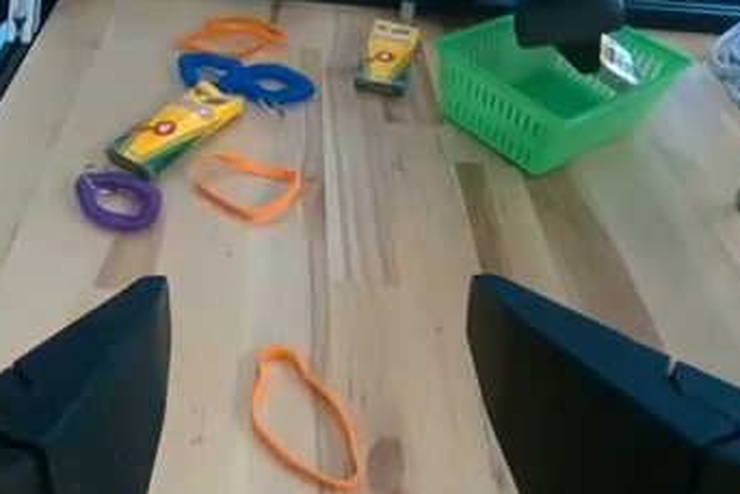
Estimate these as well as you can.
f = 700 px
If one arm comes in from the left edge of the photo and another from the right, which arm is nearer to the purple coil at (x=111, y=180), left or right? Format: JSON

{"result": "left"}

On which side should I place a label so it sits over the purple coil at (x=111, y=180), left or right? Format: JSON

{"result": "left"}

